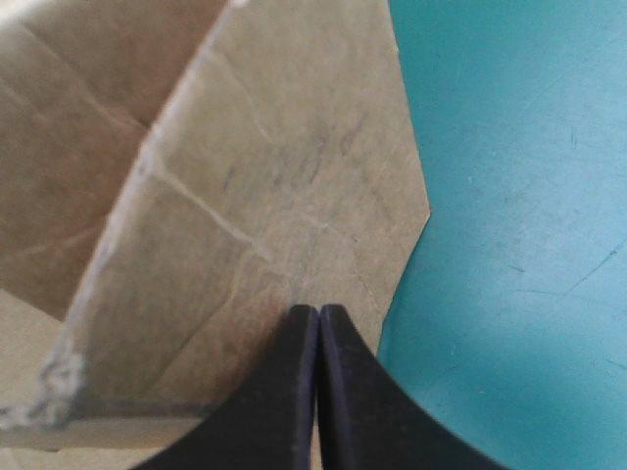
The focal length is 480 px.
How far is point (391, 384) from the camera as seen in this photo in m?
0.08

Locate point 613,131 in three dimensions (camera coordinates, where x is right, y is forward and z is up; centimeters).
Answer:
(13.4, 21.7, 3.6)

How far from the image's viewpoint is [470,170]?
237mm

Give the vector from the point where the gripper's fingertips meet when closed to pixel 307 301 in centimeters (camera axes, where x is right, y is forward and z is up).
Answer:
(-0.3, 1.3, 0.7)

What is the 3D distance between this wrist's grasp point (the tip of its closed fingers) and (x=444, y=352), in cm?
12.0

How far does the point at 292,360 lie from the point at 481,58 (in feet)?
0.69

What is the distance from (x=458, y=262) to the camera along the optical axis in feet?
0.75

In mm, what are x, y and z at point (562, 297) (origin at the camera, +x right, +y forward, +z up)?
(107, 209, -36)

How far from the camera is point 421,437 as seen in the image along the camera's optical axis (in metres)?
0.07

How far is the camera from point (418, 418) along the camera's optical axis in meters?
0.07

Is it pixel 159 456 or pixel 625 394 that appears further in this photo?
pixel 625 394

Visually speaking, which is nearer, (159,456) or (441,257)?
(159,456)

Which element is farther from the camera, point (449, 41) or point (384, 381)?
point (449, 41)

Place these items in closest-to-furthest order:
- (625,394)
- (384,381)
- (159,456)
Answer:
(159,456) → (384,381) → (625,394)

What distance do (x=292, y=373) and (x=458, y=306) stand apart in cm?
15.6

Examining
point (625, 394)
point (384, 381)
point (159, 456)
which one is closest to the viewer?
point (159, 456)

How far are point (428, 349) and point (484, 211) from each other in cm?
7.0

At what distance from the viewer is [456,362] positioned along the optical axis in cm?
22.0

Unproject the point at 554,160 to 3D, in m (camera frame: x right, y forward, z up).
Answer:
(0.111, 0.224, 0.024)

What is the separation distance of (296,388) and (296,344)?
0.02m

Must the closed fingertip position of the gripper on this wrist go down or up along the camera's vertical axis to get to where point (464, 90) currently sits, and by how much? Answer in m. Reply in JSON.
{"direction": "up", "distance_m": 0.094}

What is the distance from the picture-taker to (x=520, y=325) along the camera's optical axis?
0.698 feet

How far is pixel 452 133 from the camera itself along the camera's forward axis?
9.65 inches

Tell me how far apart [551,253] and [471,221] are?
36 mm

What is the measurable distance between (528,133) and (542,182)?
2.5 cm

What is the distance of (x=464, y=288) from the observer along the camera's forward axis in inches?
8.87

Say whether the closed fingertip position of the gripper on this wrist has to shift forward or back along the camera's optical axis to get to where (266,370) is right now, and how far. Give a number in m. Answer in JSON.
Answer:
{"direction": "back", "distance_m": 0.036}
